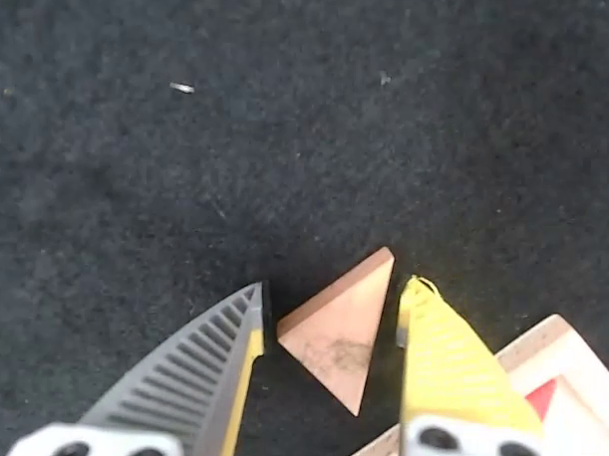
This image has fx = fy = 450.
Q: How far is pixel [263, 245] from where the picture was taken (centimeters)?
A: 10.8
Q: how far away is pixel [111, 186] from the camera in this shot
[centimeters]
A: 9.9
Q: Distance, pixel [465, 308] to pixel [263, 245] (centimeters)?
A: 5.6
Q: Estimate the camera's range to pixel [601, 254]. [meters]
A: 0.119
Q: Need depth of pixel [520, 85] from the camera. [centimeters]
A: 10.0
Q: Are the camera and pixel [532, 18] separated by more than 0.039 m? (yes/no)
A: yes
